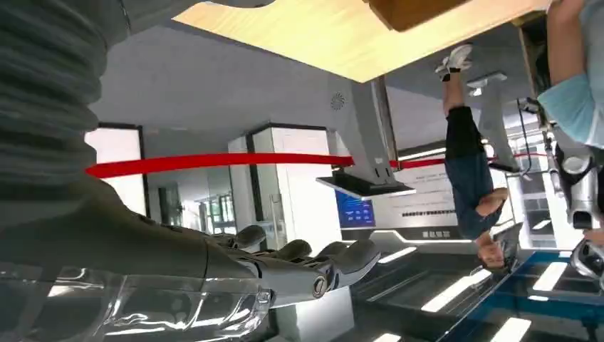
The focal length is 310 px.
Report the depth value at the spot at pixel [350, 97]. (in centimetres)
The spot at pixel [350, 97] sits about 156.0 cm away.

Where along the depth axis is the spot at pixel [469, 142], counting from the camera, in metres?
I'd estimate 2.339 m.

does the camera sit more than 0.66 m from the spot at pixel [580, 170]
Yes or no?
yes

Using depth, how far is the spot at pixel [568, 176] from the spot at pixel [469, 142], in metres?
That's roughly 0.942 m.

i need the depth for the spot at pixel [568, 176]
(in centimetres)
The spot at pixel [568, 176] sits about 142.9 cm away.

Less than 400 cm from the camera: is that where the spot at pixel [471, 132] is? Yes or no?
yes

